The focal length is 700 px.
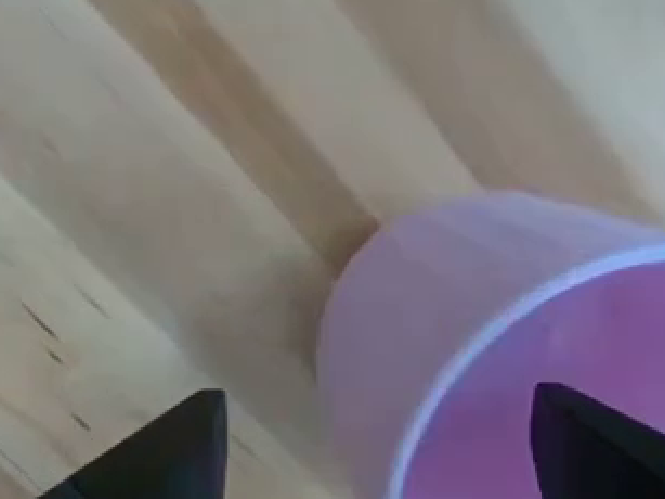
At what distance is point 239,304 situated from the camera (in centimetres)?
18.5

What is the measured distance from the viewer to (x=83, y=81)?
0.548 feet

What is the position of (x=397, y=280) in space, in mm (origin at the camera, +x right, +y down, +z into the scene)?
(13, 7, 144)

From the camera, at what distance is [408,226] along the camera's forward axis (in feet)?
0.571

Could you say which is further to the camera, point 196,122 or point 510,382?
point 510,382

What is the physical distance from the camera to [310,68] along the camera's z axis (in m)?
0.176

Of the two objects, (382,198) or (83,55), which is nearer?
(83,55)

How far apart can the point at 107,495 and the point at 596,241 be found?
0.263 feet

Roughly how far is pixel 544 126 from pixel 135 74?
10.6 cm

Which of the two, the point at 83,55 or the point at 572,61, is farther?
the point at 572,61

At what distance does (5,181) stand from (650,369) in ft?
0.529

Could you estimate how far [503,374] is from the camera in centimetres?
19.7

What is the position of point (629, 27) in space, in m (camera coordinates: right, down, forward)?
(0.078, -0.058, 0.189)

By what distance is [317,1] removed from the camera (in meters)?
0.174

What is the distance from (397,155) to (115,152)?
71mm

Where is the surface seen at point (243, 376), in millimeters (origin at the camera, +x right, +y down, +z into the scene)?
(-24, 35, 189)

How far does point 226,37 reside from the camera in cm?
17.1

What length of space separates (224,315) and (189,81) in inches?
2.35

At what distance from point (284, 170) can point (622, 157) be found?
9.4cm

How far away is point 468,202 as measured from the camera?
18.0cm

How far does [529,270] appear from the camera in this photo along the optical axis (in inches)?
4.22
